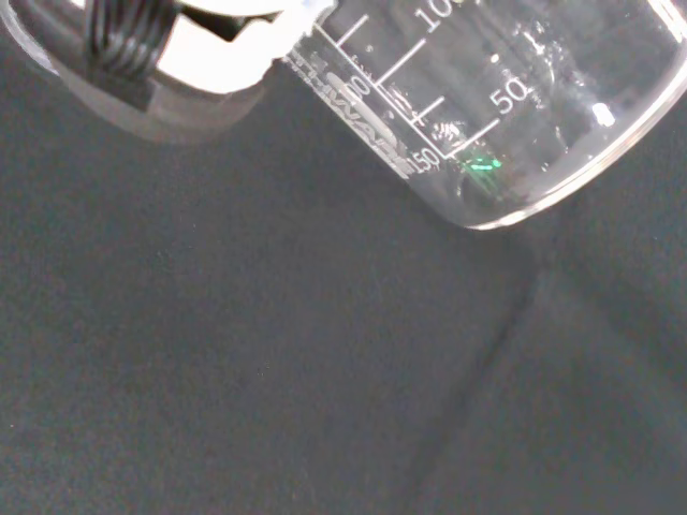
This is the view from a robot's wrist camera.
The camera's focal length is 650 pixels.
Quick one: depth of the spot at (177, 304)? 0.245 m
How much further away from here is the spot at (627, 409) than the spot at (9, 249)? 0.153 m
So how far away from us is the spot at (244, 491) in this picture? 0.256 m
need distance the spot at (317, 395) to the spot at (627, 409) 0.197 m
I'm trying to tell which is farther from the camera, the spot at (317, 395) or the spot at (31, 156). the spot at (317, 395)
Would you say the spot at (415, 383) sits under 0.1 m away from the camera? no
